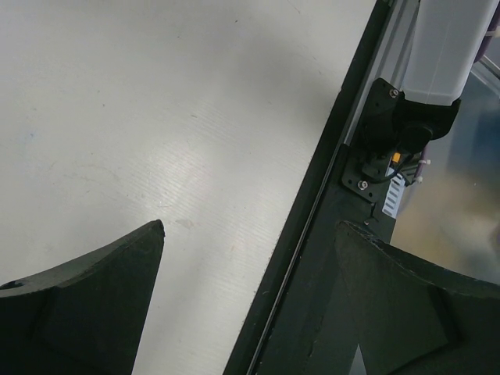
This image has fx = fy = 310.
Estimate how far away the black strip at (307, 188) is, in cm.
45.7
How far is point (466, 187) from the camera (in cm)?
53.8
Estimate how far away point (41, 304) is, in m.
0.064
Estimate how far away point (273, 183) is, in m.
0.404
